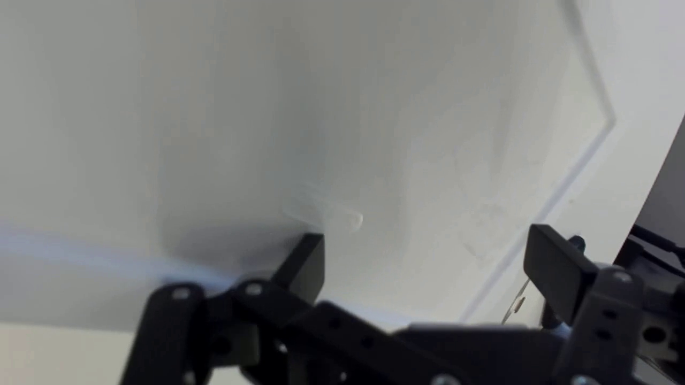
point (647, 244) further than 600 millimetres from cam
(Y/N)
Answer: Y
